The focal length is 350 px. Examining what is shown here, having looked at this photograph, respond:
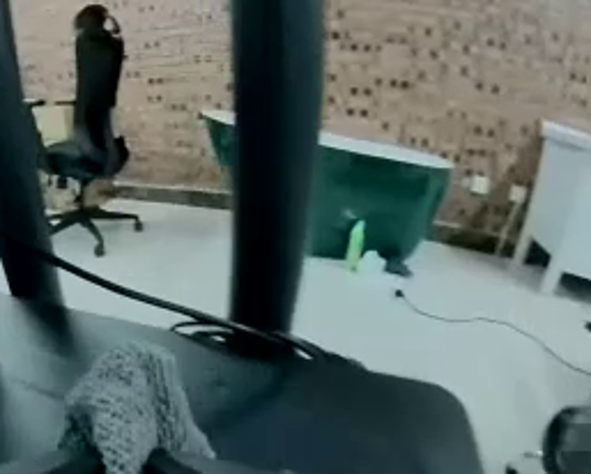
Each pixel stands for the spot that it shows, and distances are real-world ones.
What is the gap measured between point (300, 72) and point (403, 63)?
219.4 cm

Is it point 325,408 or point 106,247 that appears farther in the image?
point 106,247

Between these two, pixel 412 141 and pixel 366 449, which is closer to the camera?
pixel 366 449

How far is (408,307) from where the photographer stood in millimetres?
1572

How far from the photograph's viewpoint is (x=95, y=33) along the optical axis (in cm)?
126.4

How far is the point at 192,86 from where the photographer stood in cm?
218.0

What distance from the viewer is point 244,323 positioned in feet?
0.711

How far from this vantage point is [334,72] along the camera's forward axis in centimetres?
210.2

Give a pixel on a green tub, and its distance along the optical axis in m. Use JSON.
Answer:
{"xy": [329, 196], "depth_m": 1.739}

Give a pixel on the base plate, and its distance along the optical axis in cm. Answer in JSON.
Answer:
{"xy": [373, 429], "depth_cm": 18.9}

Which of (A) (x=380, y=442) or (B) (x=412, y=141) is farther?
(B) (x=412, y=141)

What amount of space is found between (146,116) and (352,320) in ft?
6.305

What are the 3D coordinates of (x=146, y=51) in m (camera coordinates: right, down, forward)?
(-0.896, -1.294, 2.107)

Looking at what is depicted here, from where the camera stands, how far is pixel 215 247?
74.43 inches

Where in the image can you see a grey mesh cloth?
(127, 419)

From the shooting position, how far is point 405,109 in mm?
2143

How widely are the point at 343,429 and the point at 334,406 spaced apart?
16 mm

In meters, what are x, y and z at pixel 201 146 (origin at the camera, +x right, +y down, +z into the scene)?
(-0.605, -0.633, 2.332)

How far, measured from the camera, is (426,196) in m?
1.794

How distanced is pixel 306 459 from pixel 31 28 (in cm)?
326.2
